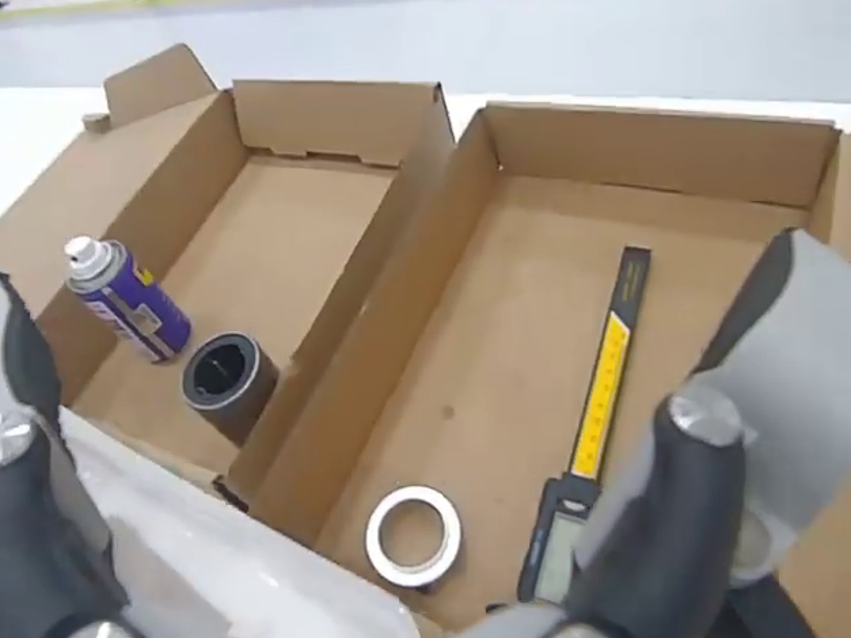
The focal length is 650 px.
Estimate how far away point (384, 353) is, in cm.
39.1
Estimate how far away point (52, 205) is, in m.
0.628
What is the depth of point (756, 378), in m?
0.081
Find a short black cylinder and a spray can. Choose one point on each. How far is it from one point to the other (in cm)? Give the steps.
Short black cylinder: pixel (231, 378), depth ≈ 38.7 cm
Spray can: pixel (105, 278), depth ≈ 41.6 cm
Offset in the image plane ≈ 10.4 cm
Depth offset = 41.6 − 38.7 = 2.9 cm
Total distance = √(offset in the image plane² + depth offset²) = √(10.4² + 2.9²) = 10.8 cm
